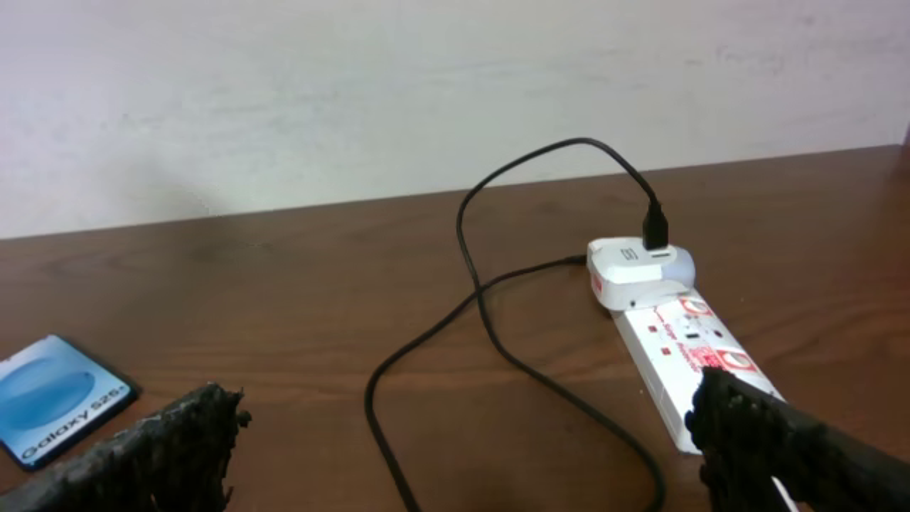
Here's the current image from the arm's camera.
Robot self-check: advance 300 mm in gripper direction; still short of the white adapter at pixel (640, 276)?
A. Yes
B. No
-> B
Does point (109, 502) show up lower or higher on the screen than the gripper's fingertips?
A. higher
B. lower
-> B
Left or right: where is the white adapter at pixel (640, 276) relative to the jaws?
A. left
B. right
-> B
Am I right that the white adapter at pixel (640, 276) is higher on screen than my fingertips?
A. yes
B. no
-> A
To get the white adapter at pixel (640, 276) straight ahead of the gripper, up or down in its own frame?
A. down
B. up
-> A
